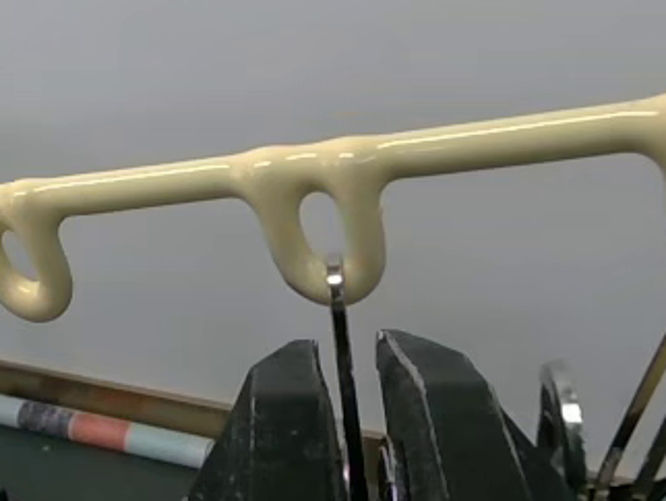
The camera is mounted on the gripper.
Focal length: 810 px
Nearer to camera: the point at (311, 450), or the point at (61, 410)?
The point at (311, 450)

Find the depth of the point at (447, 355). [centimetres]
8.9 cm

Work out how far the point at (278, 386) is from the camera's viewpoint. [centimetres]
8.0 cm

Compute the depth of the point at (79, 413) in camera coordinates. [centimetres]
112.6 cm

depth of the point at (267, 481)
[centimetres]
6.8 cm

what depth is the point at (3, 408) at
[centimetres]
114.2 cm

